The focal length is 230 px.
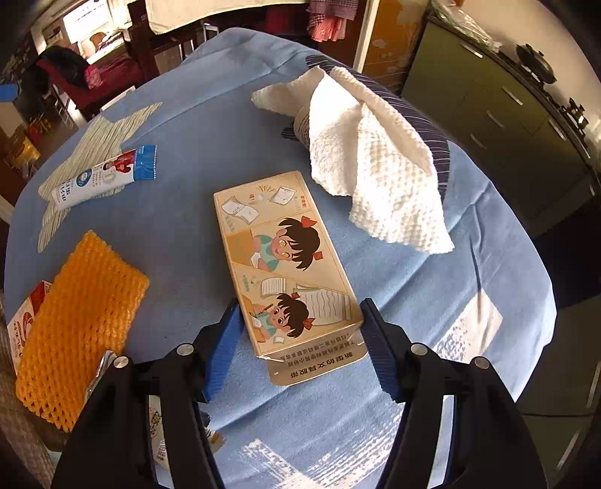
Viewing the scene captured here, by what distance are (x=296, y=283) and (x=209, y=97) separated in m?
0.225

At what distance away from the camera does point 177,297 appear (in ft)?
0.417

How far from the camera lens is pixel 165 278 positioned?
0.131m

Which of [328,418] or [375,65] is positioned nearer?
[328,418]

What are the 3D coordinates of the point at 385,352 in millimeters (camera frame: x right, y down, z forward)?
(34, 41, 80)

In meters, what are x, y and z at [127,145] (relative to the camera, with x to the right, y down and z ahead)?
(-0.179, -0.107, 0.177)

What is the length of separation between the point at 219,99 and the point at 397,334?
260mm

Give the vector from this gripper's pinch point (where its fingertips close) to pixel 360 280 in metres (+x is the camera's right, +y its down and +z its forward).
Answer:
(0.036, -0.017, 0.006)

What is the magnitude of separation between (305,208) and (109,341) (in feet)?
0.482

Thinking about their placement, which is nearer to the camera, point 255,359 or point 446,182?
point 255,359

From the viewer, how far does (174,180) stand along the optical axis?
0.522 feet

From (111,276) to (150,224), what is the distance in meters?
0.056

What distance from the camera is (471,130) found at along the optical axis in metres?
1.026

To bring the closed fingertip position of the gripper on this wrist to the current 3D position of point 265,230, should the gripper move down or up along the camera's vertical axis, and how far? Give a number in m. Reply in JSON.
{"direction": "up", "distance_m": 0.046}

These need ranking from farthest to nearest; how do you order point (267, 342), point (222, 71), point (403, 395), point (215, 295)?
point (222, 71)
point (215, 295)
point (267, 342)
point (403, 395)

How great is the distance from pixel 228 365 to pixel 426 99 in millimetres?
1749

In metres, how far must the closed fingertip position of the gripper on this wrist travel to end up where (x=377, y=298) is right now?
0.047

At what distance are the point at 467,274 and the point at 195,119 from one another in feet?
0.893

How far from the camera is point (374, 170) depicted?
0.368 ft

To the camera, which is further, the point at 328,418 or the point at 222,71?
the point at 222,71

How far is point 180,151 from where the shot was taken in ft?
0.561

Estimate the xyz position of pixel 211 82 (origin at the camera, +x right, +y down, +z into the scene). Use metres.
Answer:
(-0.106, -0.204, 0.217)

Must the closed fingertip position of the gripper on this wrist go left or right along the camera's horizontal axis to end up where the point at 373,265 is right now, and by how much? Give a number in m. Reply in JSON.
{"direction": "right", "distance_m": 0.046}

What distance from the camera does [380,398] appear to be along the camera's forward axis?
10.9 centimetres

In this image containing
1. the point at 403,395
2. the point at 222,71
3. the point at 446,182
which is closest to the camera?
the point at 403,395

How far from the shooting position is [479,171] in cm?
15.0

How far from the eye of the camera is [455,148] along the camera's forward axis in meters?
0.157
